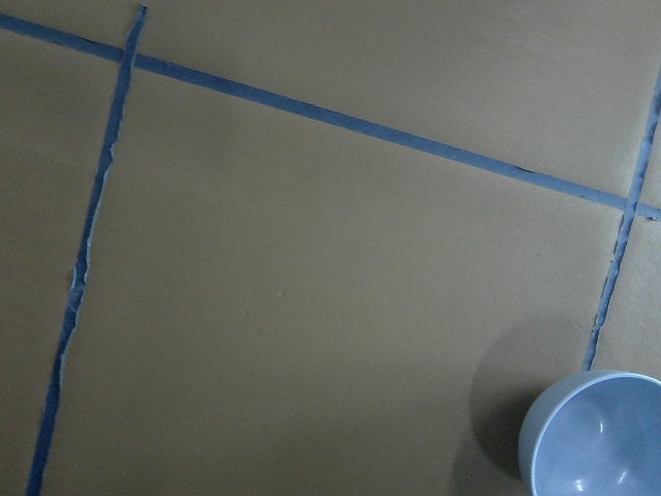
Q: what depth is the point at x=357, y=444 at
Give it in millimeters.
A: 373 mm
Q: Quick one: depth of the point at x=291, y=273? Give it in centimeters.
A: 36 cm
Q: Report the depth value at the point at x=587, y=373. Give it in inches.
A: 14 in
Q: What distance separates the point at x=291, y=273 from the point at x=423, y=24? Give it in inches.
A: 8 in
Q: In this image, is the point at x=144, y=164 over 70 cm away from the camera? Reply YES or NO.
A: NO
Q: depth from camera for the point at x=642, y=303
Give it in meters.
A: 0.40 m
